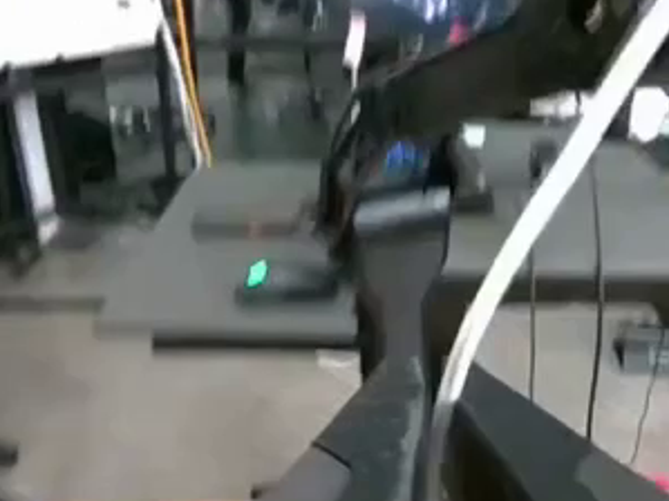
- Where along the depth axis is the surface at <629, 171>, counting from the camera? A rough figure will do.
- 1.1 metres
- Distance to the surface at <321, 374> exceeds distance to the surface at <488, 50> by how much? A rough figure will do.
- 2.0 metres
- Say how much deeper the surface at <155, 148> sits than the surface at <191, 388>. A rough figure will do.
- 1.2 metres
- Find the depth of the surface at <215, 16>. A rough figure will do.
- 3.4 metres
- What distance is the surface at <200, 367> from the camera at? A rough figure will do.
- 2.4 metres
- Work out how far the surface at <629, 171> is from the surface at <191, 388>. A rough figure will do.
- 1.6 metres
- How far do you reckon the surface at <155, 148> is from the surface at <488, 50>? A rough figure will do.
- 3.3 metres
